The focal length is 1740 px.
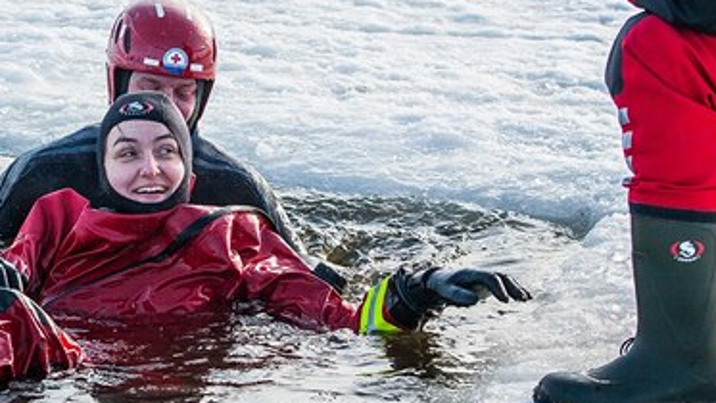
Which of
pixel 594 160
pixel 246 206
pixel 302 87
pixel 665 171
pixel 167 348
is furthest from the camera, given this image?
pixel 302 87

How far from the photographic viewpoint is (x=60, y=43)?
10.2m

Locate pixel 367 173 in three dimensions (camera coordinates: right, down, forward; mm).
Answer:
(44, -127, 7966)

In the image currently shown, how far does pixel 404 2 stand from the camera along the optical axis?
11.8 meters

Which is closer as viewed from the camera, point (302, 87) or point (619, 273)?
point (619, 273)

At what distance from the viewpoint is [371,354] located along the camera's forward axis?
17.8 ft

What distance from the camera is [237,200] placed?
263 inches

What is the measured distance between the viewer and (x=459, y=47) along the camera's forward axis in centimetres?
1055

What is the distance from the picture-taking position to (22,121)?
8667 mm

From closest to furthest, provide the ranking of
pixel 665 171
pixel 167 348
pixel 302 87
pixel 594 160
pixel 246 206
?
pixel 665 171 → pixel 167 348 → pixel 246 206 → pixel 594 160 → pixel 302 87

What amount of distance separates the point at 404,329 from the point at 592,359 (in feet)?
2.46

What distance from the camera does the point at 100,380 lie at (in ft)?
16.3

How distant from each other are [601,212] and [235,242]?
1.77 meters

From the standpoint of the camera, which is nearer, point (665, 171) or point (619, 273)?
point (665, 171)

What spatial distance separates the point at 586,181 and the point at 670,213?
3338 millimetres

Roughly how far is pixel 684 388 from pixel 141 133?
7.91 feet

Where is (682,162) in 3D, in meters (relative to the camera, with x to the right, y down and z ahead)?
(0.79, -0.10, 4.32)

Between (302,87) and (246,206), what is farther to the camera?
(302,87)

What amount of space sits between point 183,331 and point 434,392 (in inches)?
41.8

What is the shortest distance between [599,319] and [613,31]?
573 centimetres

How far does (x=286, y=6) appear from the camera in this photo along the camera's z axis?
455 inches

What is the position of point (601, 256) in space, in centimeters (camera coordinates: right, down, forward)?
(88, 20, 636)

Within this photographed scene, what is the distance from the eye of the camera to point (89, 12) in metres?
11.1
